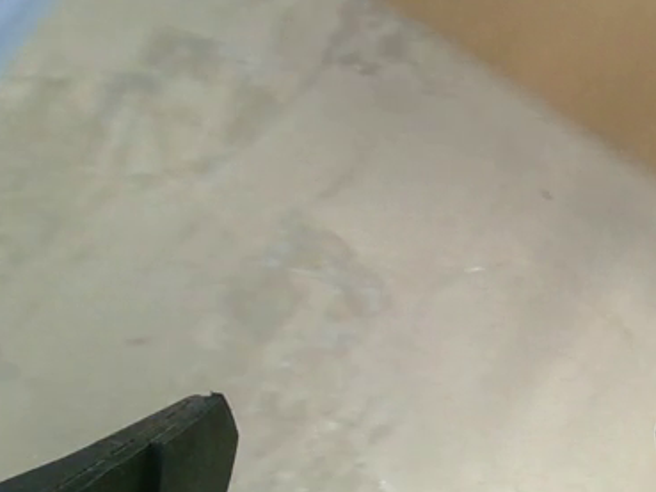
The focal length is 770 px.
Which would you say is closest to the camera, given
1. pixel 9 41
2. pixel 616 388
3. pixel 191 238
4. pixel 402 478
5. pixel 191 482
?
pixel 191 482

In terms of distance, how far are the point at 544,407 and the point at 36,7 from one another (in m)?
0.40

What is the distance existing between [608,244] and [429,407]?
123 mm

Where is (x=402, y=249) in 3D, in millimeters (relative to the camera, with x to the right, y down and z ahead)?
(40, 2, 406)

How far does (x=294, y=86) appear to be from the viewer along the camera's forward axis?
0.45m

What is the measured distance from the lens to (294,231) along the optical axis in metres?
0.43

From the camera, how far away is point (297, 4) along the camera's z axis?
460mm

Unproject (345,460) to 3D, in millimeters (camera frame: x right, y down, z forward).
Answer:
(10, 110, 394)

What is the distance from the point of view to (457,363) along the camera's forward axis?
1.257ft

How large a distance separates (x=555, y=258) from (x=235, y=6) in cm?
24.3

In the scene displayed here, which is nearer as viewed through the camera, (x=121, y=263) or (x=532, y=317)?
(x=532, y=317)

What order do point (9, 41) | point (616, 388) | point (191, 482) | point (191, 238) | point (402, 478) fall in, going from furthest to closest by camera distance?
1. point (9, 41)
2. point (191, 238)
3. point (402, 478)
4. point (616, 388)
5. point (191, 482)

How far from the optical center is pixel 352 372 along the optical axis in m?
0.40

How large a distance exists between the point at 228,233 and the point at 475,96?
15.6 cm

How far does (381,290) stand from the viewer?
406 millimetres

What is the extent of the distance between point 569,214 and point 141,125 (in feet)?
0.84

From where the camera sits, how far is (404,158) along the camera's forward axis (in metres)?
0.42

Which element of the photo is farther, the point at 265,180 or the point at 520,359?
the point at 265,180

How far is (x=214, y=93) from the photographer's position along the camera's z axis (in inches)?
18.41

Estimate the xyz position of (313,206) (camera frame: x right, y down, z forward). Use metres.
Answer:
(-0.006, -0.021, 0.430)

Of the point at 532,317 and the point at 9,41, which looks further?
the point at 9,41

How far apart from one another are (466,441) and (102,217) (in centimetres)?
24.8

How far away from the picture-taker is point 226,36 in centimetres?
47.3
